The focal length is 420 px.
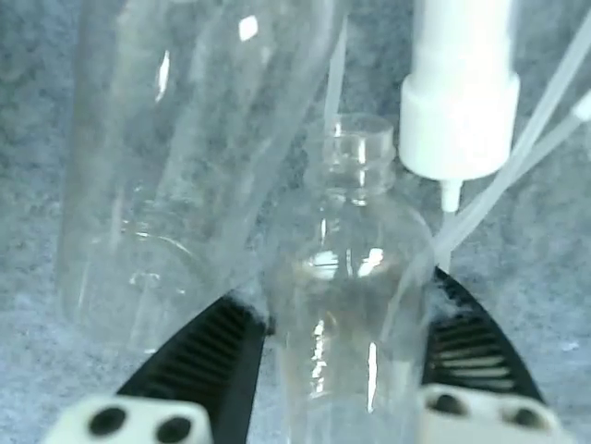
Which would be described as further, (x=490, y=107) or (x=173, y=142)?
(x=173, y=142)

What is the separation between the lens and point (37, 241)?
139mm

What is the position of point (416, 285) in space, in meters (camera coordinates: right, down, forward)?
(0.031, 0.016, 0.105)

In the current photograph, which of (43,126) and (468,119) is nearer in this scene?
(468,119)

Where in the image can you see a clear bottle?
(351, 296)

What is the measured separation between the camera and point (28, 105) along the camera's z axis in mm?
110

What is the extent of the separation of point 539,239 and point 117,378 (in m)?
0.171

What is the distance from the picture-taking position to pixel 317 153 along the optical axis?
0.347 ft

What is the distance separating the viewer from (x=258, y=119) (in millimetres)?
105

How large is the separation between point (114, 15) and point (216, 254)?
7.1cm

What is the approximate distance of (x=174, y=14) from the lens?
0.306 ft

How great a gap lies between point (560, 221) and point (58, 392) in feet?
0.702

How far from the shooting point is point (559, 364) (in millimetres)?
145

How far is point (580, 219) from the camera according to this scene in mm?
111

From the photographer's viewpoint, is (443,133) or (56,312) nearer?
(443,133)

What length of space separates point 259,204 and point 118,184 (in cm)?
4.1

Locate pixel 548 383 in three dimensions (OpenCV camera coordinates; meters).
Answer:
(0.092, 0.058, 0.151)

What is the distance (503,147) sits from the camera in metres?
0.081
